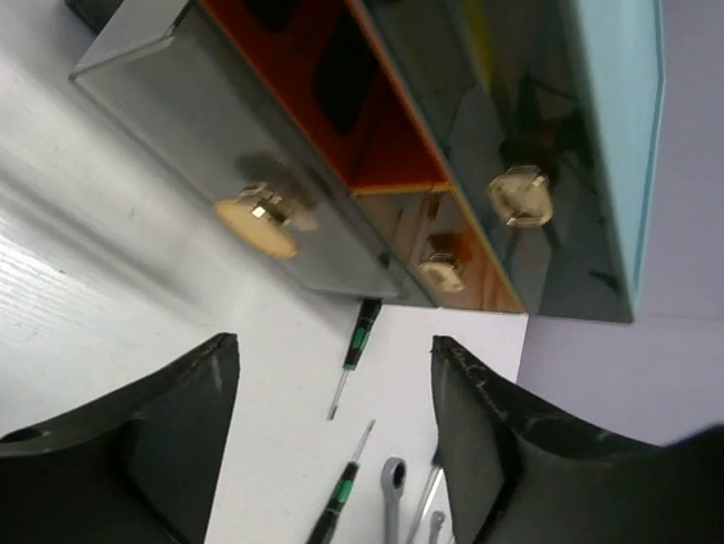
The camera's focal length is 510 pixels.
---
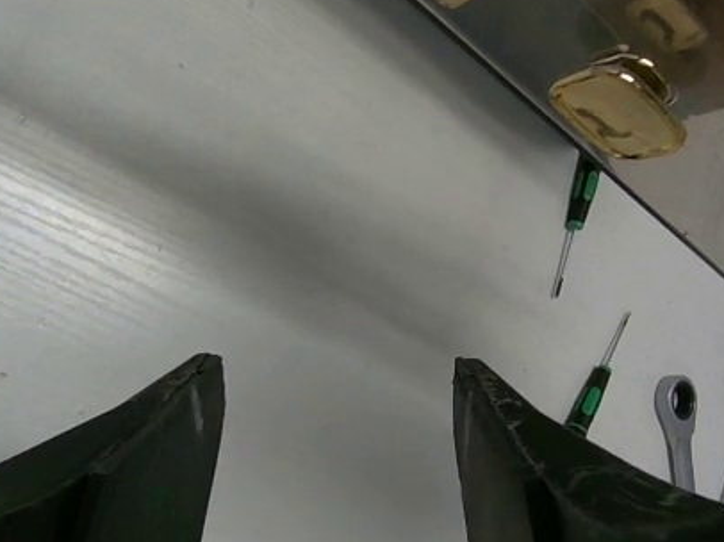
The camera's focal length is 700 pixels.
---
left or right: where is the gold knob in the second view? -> right
